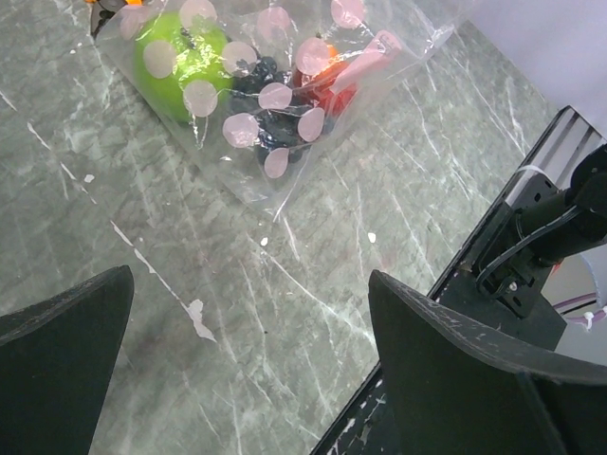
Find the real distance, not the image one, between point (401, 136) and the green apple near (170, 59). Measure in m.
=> 0.269 meters.
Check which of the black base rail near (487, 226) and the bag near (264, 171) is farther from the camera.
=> The black base rail.
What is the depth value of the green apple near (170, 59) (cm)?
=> 27.8 centimeters.
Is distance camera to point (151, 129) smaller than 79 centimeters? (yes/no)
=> Yes.
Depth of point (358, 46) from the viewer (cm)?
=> 30.0 centimeters.
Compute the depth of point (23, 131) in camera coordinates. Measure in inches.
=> 11.2 inches.
